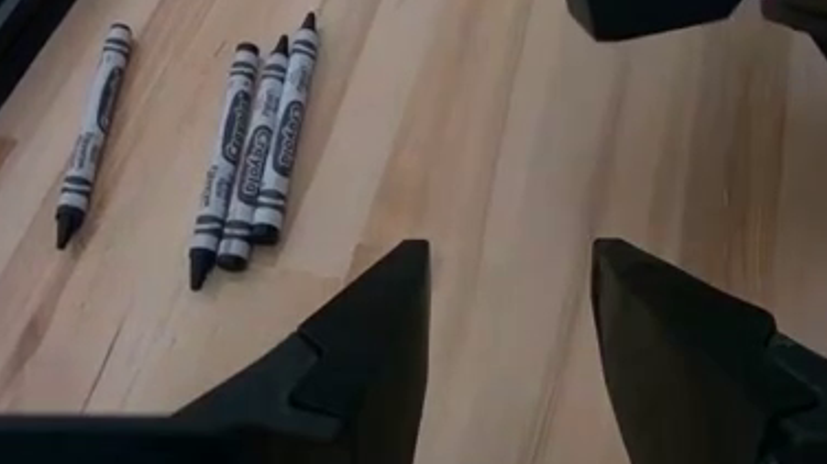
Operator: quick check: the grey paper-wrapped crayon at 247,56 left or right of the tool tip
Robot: left
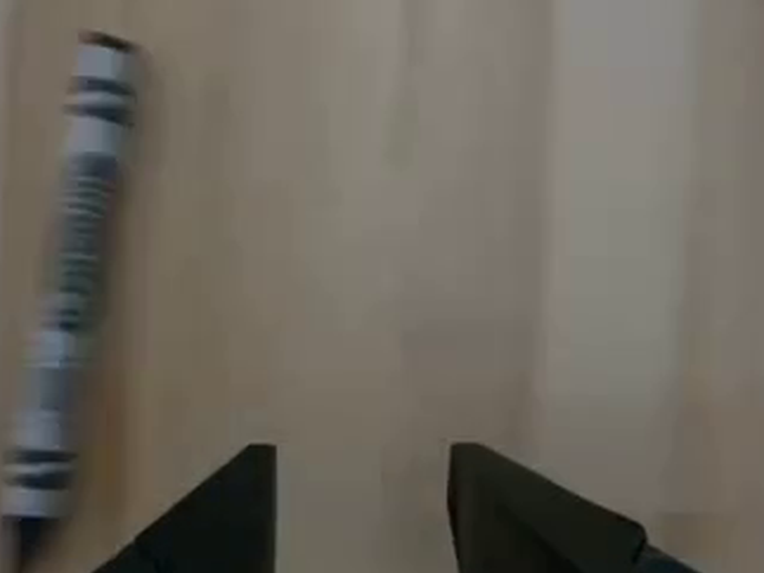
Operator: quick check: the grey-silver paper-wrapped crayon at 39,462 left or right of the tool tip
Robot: left
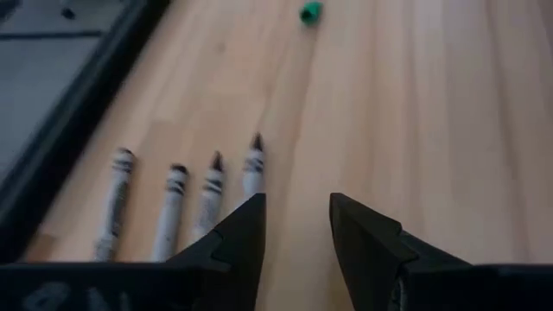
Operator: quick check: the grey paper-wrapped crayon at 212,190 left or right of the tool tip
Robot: left
